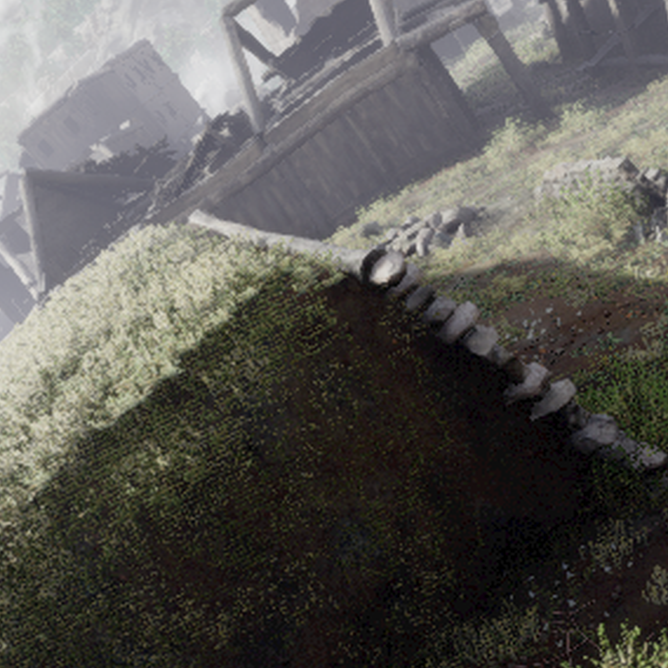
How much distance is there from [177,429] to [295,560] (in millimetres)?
1393

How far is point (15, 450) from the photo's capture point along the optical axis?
6983 millimetres

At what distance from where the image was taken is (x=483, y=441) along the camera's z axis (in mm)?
6109

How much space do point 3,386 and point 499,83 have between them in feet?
81.0

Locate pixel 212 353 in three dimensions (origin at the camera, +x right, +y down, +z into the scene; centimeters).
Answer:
(-98, 21, 636)

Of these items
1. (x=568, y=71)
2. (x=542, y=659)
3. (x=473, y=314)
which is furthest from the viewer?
(x=568, y=71)

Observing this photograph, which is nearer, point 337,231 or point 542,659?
point 542,659

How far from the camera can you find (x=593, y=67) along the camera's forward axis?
23077 millimetres

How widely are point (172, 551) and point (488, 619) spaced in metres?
2.57

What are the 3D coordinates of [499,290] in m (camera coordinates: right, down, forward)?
(2.64, -0.62, 11.94)

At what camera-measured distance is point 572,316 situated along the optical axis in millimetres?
10219

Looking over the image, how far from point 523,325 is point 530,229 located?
4.08 metres

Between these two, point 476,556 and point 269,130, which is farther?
point 269,130

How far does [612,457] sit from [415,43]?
17350 millimetres

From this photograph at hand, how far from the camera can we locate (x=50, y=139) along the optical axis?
1970 inches

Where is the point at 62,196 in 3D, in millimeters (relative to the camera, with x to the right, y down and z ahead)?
(-10208, -4953, 30523)

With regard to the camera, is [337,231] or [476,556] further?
[337,231]

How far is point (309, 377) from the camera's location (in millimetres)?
6044

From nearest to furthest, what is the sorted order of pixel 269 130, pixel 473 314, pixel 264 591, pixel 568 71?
pixel 264 591
pixel 473 314
pixel 269 130
pixel 568 71

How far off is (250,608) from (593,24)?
26.2 meters

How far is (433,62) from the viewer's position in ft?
78.5

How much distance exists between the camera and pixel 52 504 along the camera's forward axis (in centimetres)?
615

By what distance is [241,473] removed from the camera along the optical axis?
5854 mm
